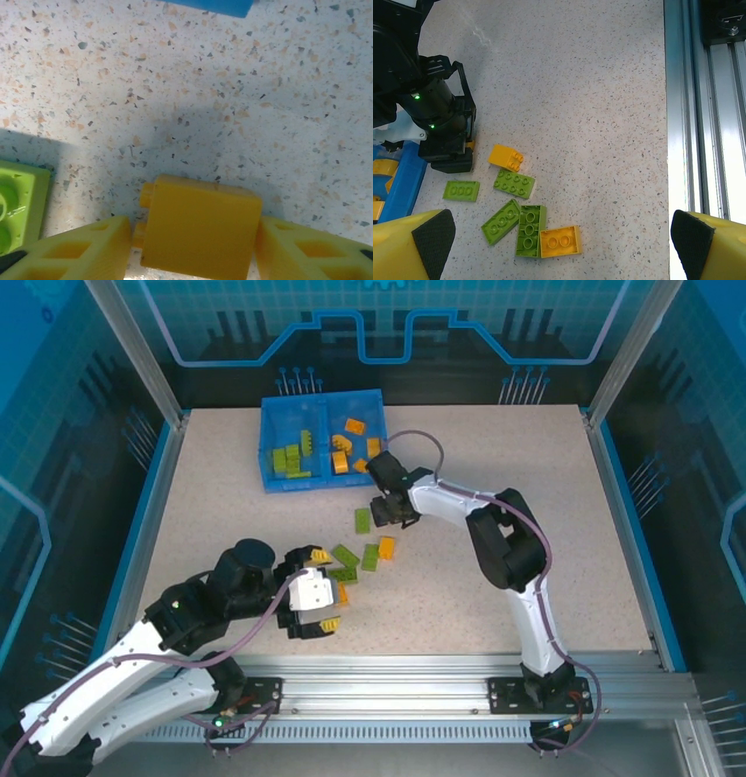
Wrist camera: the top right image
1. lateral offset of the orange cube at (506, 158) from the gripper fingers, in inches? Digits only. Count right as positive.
-3.4
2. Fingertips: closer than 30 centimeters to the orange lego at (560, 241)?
yes
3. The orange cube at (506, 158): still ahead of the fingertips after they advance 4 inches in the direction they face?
yes
